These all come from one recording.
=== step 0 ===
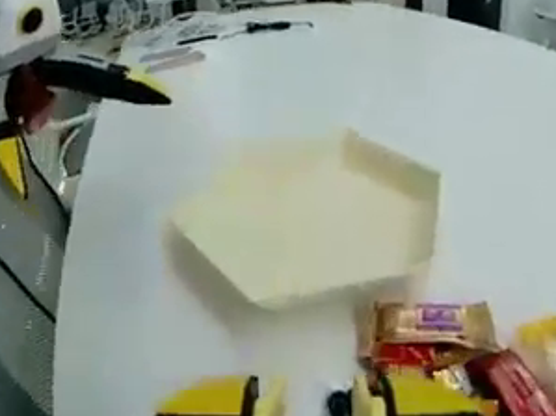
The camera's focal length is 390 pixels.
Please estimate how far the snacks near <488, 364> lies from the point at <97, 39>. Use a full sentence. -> Between the snacks near <488, 364> and the point at <97, 39>, the distance is 663.6 cm.
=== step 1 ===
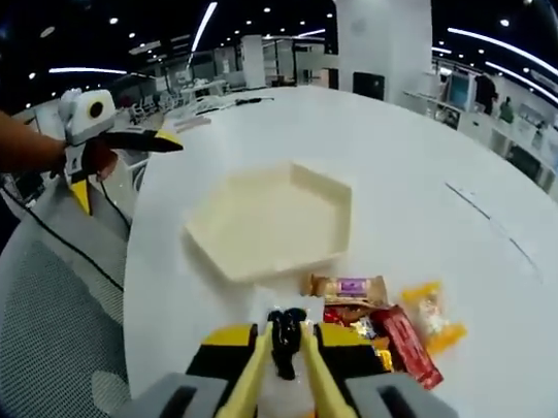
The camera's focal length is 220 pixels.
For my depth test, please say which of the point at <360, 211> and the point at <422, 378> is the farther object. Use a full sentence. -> From the camera's viewpoint, the farther of the point at <360, 211> and the point at <422, 378> is the point at <360, 211>.
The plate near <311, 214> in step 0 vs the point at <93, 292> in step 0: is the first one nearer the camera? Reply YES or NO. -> NO.
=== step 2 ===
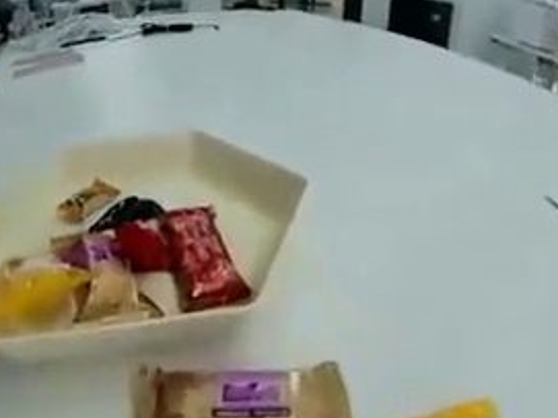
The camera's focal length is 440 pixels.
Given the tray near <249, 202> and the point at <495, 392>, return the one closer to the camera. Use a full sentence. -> Measured from the camera, the closer of the tray near <249, 202> and the point at <495, 392> is the point at <495, 392>.
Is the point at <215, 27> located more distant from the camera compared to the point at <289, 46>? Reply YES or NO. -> YES.
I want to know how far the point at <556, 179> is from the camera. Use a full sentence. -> The picture puts the point at <556, 179> at a depth of 39.6 cm.
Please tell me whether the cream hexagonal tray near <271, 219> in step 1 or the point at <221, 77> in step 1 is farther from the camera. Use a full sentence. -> Depth comparison of the cream hexagonal tray near <271, 219> in step 1 and the point at <221, 77> in step 1: the farther is the point at <221, 77> in step 1.
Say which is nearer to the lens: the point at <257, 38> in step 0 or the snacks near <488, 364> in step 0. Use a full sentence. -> Between the point at <257, 38> in step 0 and the snacks near <488, 364> in step 0, the lens is nearest to the snacks near <488, 364> in step 0.
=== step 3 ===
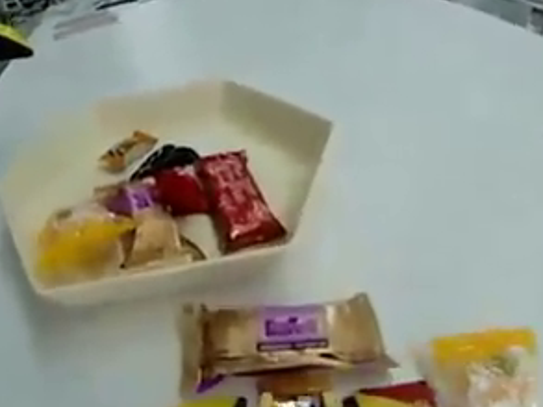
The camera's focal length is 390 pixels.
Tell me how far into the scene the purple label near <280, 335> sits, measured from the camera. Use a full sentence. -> The camera is separated from the purple label near <280, 335> by 14.6 cm.
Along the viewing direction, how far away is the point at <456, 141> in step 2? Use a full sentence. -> The distance from the camera to the point at <456, 141> in step 2 is 45.3 cm.
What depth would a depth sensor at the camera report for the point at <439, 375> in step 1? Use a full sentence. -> The estimated depth of the point at <439, 375> in step 1 from the camera is 10.2 cm.
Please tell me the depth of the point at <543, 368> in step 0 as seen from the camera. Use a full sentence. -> From where the picture was taken, the point at <543, 368> in step 0 is about 16.9 cm away.
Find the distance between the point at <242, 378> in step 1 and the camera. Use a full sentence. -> The camera sees the point at <242, 378> in step 1 at a depth of 5.6 cm.
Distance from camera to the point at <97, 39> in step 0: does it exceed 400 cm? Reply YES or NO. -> YES.
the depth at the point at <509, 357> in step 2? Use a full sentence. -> The estimated depth of the point at <509, 357> in step 2 from the camera is 19.0 cm.
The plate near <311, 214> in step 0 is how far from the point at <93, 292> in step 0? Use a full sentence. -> The straight-line distance between the point at <93, 292> in step 0 and the plate near <311, 214> in step 0 is 19.0 cm.
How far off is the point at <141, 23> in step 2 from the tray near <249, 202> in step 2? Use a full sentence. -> The 3D distance between the tray near <249, 202> in step 2 and the point at <141, 23> in step 2 comes to 117.6 cm.
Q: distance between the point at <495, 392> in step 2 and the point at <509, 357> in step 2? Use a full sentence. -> From the point at <495, 392> in step 2 to the point at <509, 357> in step 2 it is 2.7 cm.
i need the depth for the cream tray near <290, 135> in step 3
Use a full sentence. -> From the lens, the cream tray near <290, 135> in step 3 is about 27.0 cm away.
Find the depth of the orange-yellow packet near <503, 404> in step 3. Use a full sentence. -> Looking through the camera, the orange-yellow packet near <503, 404> in step 3 is about 11.4 cm away.
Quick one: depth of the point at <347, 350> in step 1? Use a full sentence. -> The point at <347, 350> in step 1 has a depth from the camera of 7.1 cm.
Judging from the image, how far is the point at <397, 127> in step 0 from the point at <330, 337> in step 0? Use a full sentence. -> The point at <330, 337> in step 0 lies at a distance from the point at <397, 127> in step 0 of about 32.2 cm.
